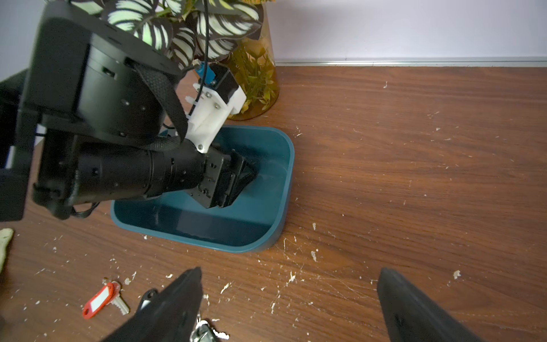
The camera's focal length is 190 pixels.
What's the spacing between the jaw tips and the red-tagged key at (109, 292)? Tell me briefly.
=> Something like 31.6 centimeters.
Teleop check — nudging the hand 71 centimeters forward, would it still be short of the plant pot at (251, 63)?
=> No.
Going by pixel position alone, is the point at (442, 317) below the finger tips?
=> Yes.
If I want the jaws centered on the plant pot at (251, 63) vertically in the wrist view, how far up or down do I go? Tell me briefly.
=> 9.5 centimeters up.
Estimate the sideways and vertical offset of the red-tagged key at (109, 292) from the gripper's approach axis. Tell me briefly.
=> You'd move 24.2 centimeters left and 17.5 centimeters down.
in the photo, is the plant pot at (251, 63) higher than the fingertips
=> Yes.
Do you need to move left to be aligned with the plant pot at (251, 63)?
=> Yes.
